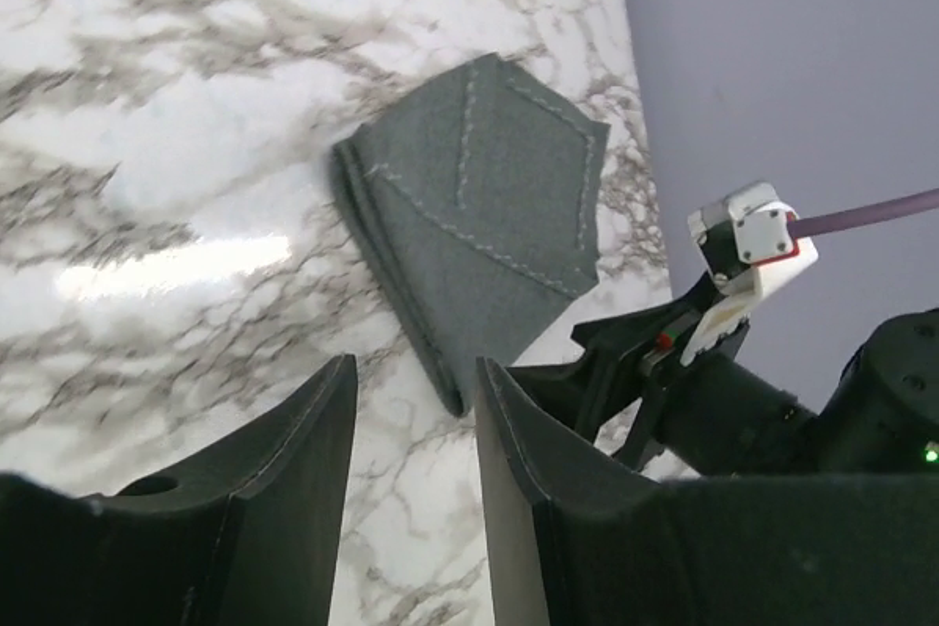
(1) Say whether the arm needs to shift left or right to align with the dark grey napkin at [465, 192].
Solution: right
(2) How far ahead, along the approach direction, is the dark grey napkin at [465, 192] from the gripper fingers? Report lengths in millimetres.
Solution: 313 millimeters
